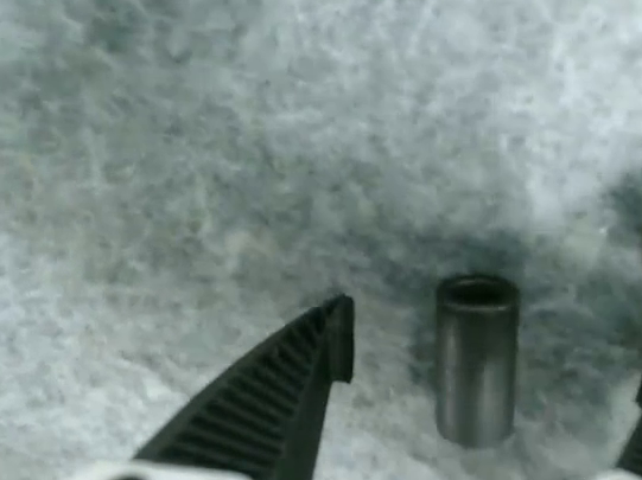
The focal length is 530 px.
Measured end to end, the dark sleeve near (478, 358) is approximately 4 centimeters.
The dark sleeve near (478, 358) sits 11 centimeters from the camera.
